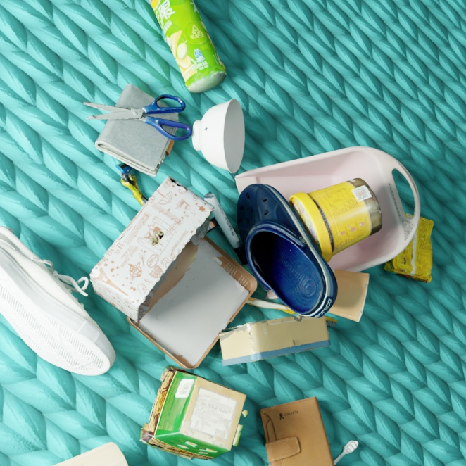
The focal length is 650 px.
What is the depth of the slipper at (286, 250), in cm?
96.9
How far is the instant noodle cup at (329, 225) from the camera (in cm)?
101.5
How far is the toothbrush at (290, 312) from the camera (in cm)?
106.1
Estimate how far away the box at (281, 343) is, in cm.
97.6
